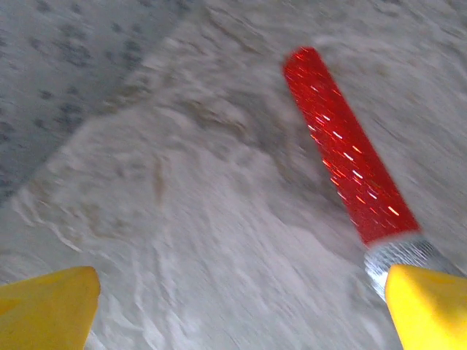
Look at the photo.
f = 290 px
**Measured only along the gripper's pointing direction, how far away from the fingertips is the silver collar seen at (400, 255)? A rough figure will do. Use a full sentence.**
Along where the gripper points, the separation between its tips and the silver collar seen at (400, 255) is 0.07 metres.

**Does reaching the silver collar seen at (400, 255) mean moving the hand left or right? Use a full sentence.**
Relative to the end effector, the silver collar seen at (400, 255) falls on the right.

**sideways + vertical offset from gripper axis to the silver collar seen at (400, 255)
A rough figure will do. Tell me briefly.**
Go 0.10 metres right and 0.05 metres down.

